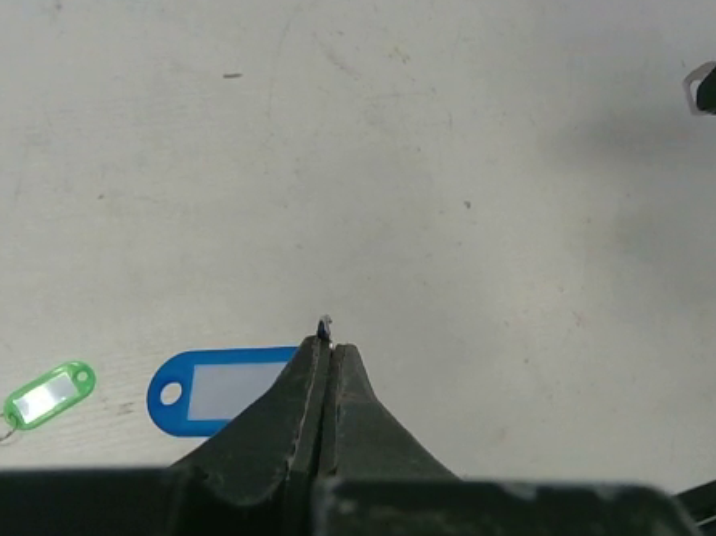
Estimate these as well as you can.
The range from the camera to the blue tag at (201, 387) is 35.9 centimetres.
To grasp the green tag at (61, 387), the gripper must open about 2.1 centimetres.
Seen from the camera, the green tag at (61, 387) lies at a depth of 34.4 centimetres.
